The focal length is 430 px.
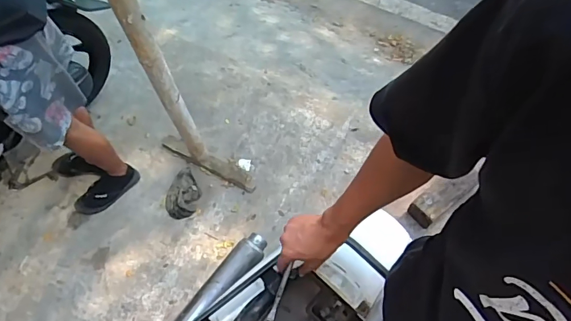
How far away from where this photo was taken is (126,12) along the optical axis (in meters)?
1.084

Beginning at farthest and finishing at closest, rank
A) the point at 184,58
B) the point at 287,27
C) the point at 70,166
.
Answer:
the point at 287,27 → the point at 184,58 → the point at 70,166

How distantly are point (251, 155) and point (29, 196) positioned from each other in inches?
37.79

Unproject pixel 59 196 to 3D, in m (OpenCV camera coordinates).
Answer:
(-0.957, 0.153, 1.802)

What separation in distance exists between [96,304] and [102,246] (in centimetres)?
21.9

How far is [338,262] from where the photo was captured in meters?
0.794

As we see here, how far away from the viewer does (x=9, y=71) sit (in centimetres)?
107.6

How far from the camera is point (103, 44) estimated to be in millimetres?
1924

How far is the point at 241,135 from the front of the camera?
190.6 centimetres

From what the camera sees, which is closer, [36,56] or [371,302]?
[371,302]

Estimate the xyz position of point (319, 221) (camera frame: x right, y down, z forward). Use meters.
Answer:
(0.057, 0.100, 0.703)

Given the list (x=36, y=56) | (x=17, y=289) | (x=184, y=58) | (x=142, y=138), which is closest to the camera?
(x=36, y=56)

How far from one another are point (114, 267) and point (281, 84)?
3.639ft

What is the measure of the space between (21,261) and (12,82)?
88.2 cm

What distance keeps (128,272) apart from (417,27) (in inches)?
80.25

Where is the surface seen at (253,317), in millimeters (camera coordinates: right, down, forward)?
(-60, 295, 798)

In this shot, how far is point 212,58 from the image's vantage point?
223.5 centimetres

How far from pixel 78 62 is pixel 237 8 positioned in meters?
1.104

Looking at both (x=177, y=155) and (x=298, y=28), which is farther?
(x=298, y=28)

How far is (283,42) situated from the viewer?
2.351 m

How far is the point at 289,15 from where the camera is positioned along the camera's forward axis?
100.31 inches

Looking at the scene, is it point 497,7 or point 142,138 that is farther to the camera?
point 142,138

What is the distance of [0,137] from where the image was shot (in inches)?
59.73
